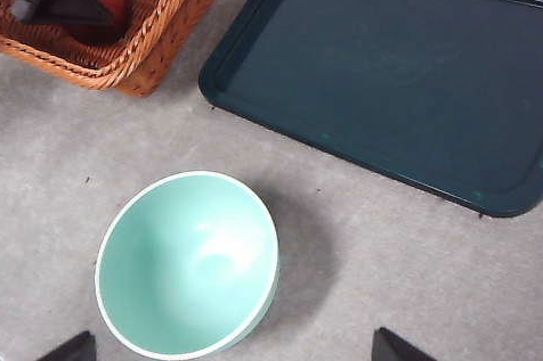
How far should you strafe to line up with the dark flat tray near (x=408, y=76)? My estimate is 12cm to the right.
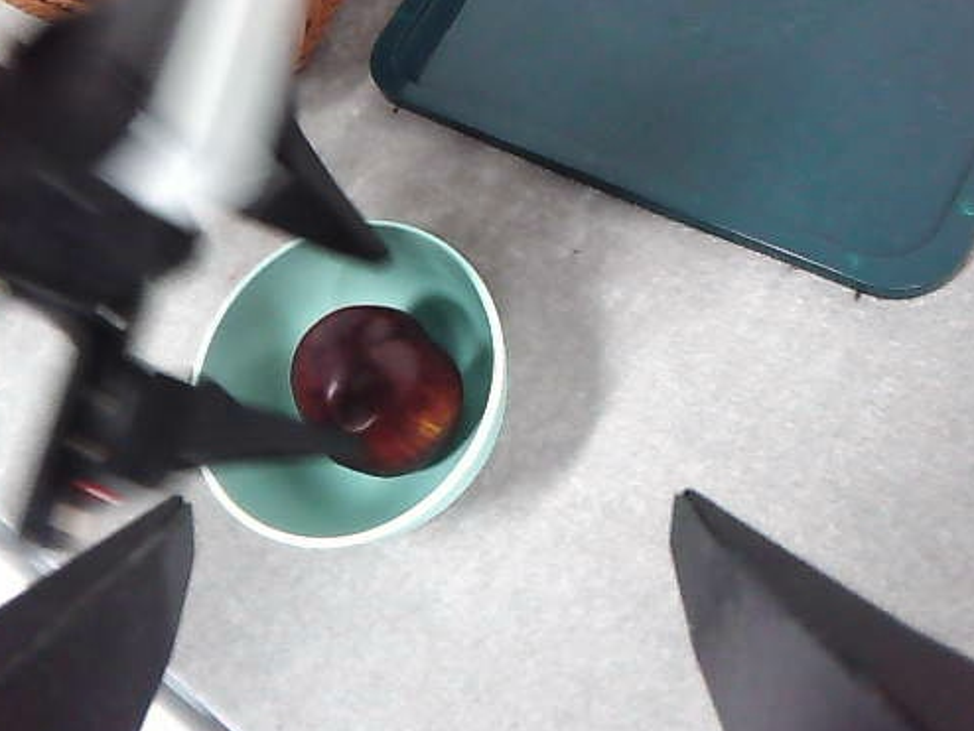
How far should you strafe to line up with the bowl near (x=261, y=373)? My estimate is 7cm to the left.
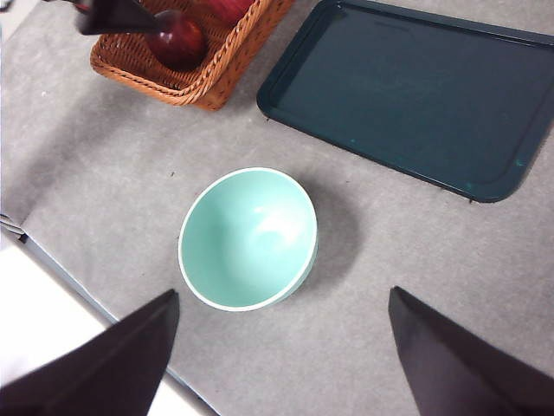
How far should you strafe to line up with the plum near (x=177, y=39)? My estimate is 12cm to the left.
